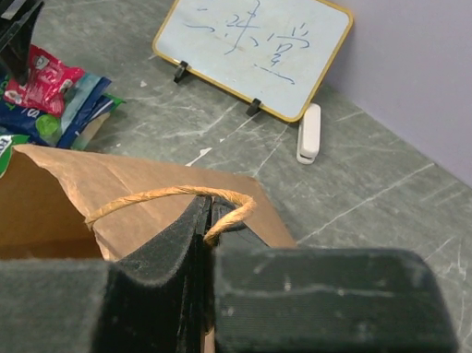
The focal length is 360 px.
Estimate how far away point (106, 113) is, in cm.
56.7
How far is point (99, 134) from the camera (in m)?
0.579
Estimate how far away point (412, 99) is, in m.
0.598
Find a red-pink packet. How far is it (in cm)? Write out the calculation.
Location: (52, 76)
Endpoints: (31, 107), (55, 58)
Apparent span = sqrt((55 - 31)^2 + (107 - 58)^2) = 55 px
True span ≈ 7.8 cm
Distance = focal length * true span / apparent span = 360 * 7.8 / 55 = 51.1 cm
